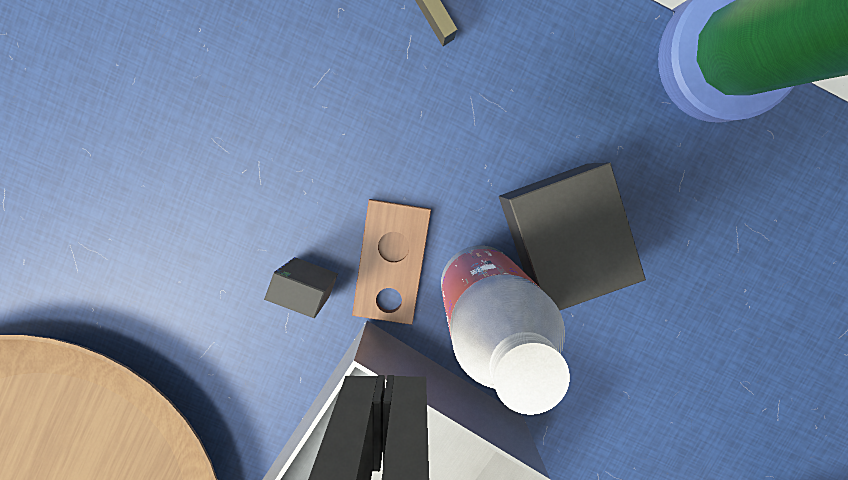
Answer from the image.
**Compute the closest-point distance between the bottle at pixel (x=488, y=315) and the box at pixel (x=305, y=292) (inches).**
approx. 2.9 inches

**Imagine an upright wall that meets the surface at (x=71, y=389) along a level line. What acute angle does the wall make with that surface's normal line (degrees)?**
approx. 0 degrees

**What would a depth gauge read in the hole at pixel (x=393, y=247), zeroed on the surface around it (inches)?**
approx. 0.2 inches

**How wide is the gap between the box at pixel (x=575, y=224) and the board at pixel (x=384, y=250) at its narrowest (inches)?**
approx. 1.9 inches

